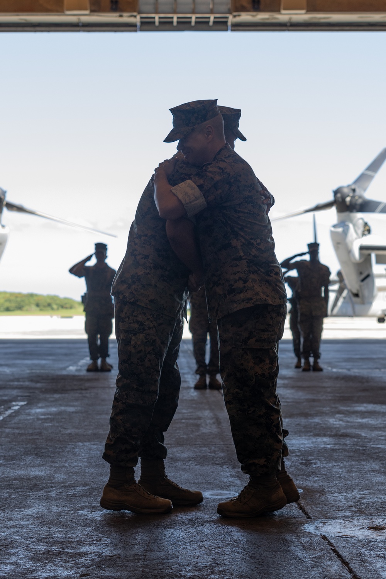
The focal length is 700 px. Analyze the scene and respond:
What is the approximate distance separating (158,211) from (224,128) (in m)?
0.58

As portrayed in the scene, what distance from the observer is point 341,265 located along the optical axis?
108ft

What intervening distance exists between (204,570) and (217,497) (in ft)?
3.55

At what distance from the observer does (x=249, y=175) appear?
3338 mm

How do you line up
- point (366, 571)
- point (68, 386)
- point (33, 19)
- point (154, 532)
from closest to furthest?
1. point (366, 571)
2. point (154, 532)
3. point (68, 386)
4. point (33, 19)

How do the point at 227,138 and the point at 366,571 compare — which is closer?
the point at 366,571

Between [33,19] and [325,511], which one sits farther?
[33,19]

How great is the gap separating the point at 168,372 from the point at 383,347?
52.3ft

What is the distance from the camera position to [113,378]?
10383 millimetres

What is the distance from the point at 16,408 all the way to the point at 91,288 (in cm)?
454

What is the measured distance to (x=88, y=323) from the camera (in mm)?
11578

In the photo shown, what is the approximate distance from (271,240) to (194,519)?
136 centimetres

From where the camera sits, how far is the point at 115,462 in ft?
10.9

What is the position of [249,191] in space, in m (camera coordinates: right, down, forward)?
(0.27, -0.47, 3.33)

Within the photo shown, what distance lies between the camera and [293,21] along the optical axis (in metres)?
11.8

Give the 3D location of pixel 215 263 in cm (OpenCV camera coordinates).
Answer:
(11, -13, 334)

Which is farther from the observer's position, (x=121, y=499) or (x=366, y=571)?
(x=121, y=499)

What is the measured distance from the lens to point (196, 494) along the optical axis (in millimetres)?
3477

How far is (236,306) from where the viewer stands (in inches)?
127

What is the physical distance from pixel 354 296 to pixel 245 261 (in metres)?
31.0

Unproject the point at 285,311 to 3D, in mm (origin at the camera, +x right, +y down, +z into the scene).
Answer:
(437, 106, 3307)

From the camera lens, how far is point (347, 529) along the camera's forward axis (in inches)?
118

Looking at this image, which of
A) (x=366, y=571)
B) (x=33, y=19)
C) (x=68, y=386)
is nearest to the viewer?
(x=366, y=571)
